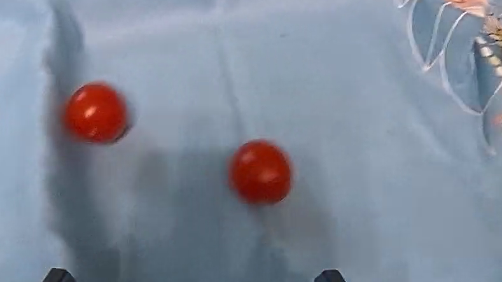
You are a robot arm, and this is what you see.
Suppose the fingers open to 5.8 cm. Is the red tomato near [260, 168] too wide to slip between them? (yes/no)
No
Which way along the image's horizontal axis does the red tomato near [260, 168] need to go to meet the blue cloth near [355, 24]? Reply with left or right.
right
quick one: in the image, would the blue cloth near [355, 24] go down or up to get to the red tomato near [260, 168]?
down
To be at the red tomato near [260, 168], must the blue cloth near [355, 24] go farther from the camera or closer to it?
closer
